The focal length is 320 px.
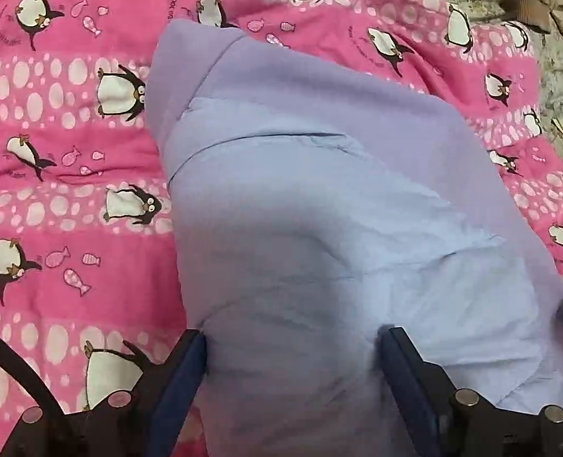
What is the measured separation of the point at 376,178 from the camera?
0.149 metres

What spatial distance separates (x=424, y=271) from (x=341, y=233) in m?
0.041

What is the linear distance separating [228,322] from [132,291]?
96mm

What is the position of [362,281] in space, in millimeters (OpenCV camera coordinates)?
(30, 20, 118)

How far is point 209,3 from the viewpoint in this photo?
0.209 meters

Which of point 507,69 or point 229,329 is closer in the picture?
point 229,329

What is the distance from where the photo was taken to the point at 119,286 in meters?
0.178

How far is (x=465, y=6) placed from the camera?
1.067ft

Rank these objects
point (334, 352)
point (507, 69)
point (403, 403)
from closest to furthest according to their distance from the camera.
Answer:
1. point (403, 403)
2. point (334, 352)
3. point (507, 69)

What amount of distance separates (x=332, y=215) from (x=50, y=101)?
0.254 metres

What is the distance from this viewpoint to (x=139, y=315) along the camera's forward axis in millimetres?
167

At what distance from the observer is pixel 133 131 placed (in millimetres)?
246

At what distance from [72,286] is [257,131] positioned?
14.3cm

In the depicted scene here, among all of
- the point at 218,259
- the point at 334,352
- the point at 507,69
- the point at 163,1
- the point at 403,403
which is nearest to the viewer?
the point at 403,403

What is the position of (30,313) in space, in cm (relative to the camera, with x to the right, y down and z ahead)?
(-15.2, 4.8, 14.7)

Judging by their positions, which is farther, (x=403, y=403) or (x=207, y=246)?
(x=207, y=246)

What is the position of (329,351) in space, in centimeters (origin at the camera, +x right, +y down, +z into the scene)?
(1.6, 4.2, 10.4)

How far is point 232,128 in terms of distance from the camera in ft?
0.508

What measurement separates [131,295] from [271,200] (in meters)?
0.108

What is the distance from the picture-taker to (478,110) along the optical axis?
0.312 metres

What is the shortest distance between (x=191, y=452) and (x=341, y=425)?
0.081 meters

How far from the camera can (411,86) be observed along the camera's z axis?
0.297 m

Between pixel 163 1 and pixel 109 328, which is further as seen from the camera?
pixel 163 1
